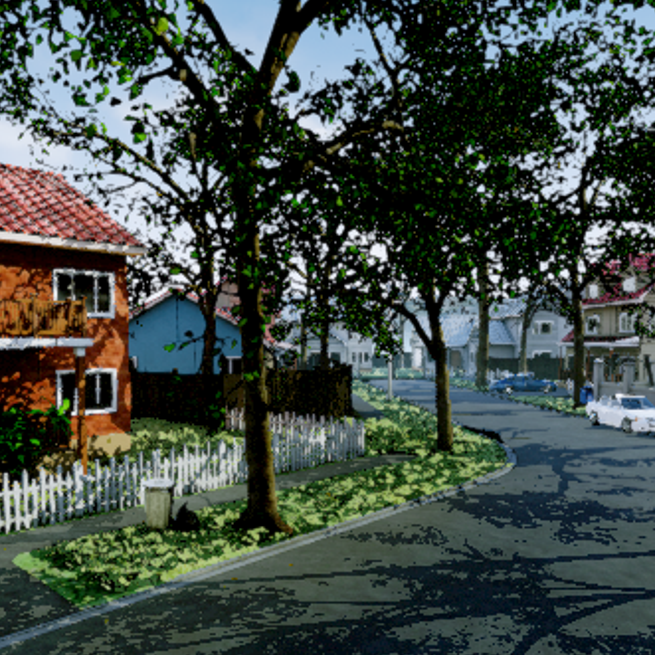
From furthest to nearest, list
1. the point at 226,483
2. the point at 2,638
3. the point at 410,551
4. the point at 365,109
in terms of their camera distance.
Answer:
the point at 365,109
the point at 226,483
the point at 410,551
the point at 2,638

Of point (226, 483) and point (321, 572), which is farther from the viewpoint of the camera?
point (226, 483)

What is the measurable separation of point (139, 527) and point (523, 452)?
47.8 ft

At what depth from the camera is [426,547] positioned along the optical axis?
1173cm

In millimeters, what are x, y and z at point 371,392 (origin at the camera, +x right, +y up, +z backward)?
(3124, -5187, -47919)

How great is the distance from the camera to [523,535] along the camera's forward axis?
1253cm

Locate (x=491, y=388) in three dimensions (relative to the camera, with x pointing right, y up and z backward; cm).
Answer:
(1155, -465, -4600)

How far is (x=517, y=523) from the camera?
13.4 m

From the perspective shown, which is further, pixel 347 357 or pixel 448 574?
pixel 347 357

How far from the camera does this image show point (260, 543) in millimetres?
11826

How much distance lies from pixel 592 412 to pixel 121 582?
25103 millimetres

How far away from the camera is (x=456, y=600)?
9228 mm

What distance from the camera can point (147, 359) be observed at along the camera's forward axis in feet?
123

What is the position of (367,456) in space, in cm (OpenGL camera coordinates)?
(125, -438, -2088)

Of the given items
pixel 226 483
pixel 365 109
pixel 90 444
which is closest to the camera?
pixel 226 483

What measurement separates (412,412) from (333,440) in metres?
15.5

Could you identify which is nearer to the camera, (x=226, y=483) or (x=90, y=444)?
(x=226, y=483)

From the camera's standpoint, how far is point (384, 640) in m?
7.91

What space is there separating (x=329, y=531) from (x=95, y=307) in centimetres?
1091

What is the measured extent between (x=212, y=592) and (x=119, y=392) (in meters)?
11.7

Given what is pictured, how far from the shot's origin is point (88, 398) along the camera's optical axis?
20.8 metres

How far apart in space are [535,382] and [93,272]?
113 feet

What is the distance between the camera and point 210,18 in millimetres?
11758
